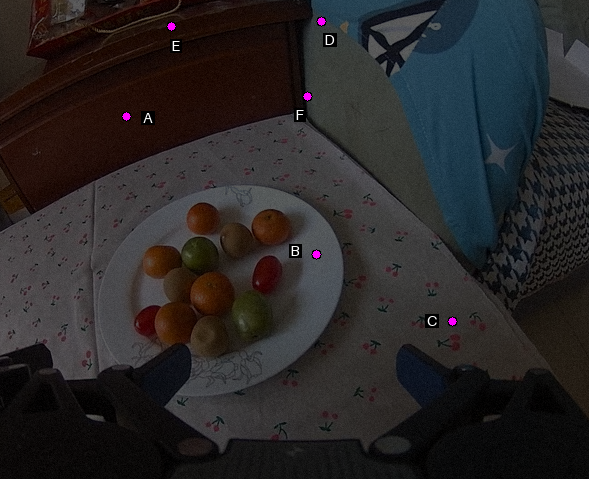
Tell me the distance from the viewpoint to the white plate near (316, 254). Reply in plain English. The distance between the lens and the white plate near (316, 254) is 0.264 meters.
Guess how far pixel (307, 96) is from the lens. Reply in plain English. The camera is separated from pixel (307, 96) by 0.455 meters.
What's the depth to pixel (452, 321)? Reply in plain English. The photo places pixel (452, 321) at a depth of 0.218 meters.
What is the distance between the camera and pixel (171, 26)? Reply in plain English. The depth of pixel (171, 26) is 0.314 meters.
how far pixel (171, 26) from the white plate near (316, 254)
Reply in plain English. Pixel (171, 26) and the white plate near (316, 254) are 0.308 meters apart.
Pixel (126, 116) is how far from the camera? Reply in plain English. Along the camera's viewing axis, pixel (126, 116) is 0.380 meters out.
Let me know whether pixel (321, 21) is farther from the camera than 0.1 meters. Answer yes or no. yes
